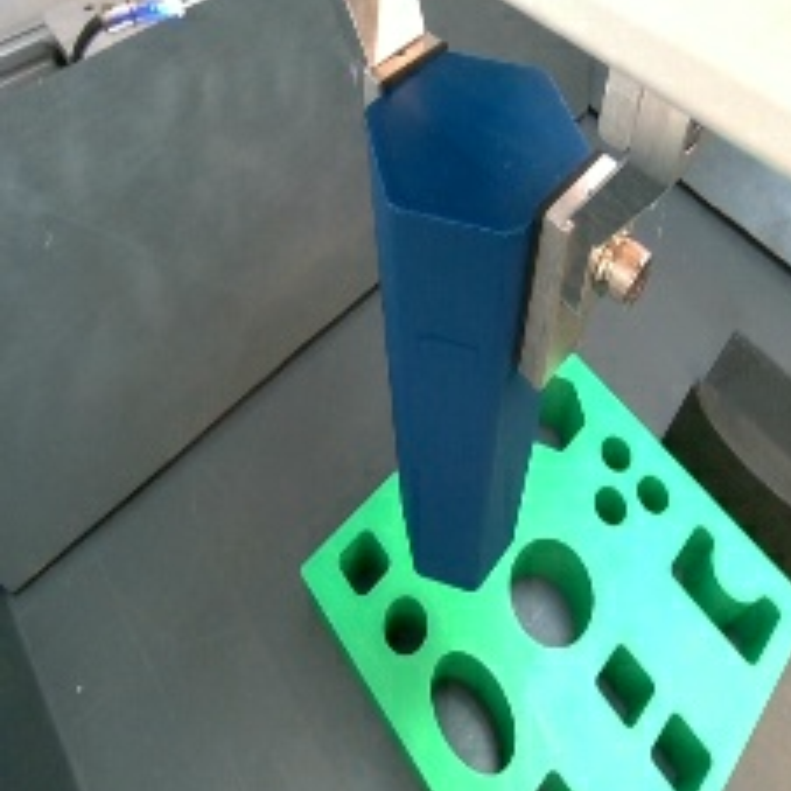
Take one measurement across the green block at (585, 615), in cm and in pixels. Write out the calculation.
Real span ≈ 22.9 cm
Endpoints: (422, 769), (708, 500)
Span in the image = √((708 - 422)² + (769 - 500)²) = 393 px
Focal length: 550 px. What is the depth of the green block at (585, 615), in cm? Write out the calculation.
Depth = focal length · real span / span in the image = 550 · 22.9 / 393 = 32.0 cm
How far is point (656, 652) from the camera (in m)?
0.328
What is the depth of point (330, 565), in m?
0.341
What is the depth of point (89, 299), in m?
0.376
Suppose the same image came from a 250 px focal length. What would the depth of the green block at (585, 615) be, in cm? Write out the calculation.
Depth = focal length · real span / span in the image = 250 · 22.9 / 393 = 14.6 cm
